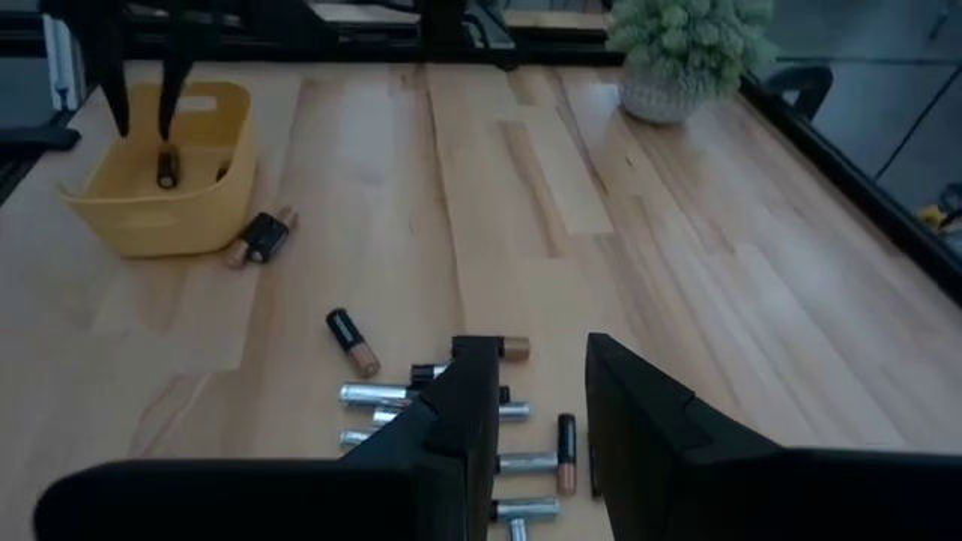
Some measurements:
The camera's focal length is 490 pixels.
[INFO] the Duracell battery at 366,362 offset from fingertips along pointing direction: 15.5 cm
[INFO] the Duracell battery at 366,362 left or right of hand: left
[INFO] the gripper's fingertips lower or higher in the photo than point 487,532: higher
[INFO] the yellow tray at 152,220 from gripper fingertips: 30.1 cm
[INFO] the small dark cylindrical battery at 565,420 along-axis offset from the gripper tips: 13.4 cm
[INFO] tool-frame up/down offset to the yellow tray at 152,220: down 2.1 cm
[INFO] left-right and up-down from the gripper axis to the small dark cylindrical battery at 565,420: right 3.4 cm and down 11.9 cm
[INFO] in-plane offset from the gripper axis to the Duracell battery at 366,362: left 8.1 cm and down 9.5 cm
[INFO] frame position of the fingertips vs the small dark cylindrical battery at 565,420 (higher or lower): higher
